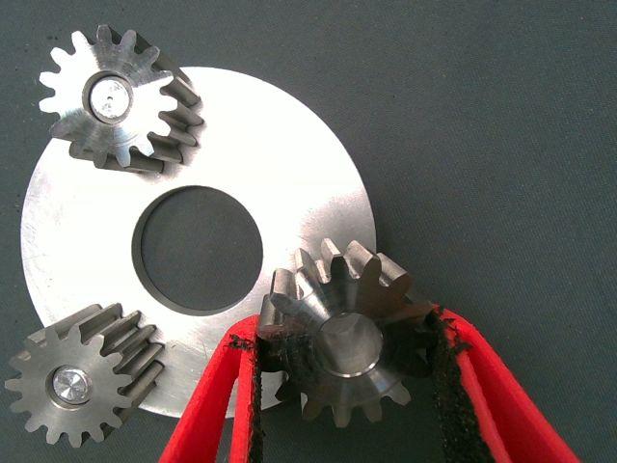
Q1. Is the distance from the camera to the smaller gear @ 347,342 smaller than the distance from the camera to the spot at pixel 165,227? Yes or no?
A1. yes

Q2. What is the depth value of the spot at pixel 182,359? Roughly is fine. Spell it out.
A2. fifteen centimetres

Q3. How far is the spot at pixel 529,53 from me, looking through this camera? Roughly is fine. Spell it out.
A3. fourteen centimetres

